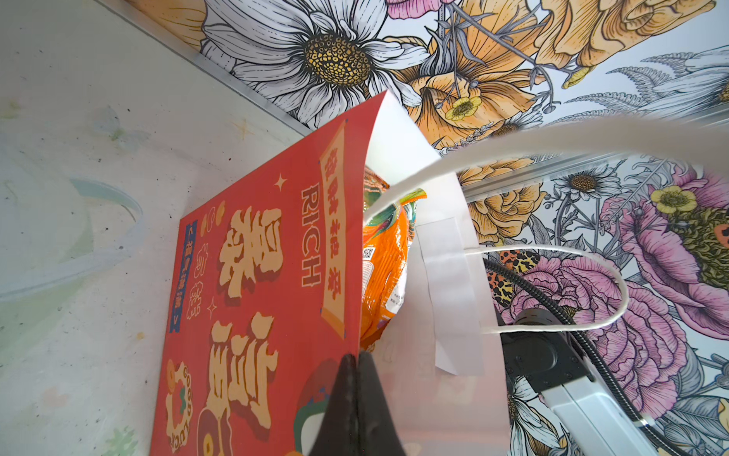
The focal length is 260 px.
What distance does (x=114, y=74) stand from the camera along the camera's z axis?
0.856 ft

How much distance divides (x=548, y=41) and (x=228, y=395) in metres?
0.552

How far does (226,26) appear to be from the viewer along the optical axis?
333 millimetres

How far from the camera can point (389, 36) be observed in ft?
1.182

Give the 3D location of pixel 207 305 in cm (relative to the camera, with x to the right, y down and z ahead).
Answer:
(-12.7, 5.8, 20.8)

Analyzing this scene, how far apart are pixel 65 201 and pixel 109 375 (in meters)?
0.144

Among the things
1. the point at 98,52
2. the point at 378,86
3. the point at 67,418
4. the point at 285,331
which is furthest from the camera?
the point at 378,86

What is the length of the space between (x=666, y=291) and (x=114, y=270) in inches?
35.66

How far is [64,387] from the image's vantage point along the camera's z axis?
197 millimetres

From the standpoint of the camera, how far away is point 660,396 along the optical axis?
53.2 centimetres

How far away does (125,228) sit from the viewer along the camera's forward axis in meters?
0.245

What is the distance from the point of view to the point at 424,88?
17.68 inches

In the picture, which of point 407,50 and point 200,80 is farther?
point 407,50

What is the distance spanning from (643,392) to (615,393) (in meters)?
0.411

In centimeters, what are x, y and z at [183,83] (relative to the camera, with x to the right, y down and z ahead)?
(-22.7, -17.0, 31.8)

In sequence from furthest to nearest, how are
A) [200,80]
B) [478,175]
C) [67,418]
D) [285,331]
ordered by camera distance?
1. [478,175]
2. [200,80]
3. [67,418]
4. [285,331]

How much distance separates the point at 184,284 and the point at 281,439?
184mm

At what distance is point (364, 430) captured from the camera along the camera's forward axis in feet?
0.212

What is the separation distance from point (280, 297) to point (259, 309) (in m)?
0.024

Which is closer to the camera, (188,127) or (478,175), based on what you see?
(188,127)

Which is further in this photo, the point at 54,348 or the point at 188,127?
the point at 188,127

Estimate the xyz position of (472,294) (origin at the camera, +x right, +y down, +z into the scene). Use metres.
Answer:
(0.098, 0.056, 0.242)

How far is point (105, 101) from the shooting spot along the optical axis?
25.1 cm
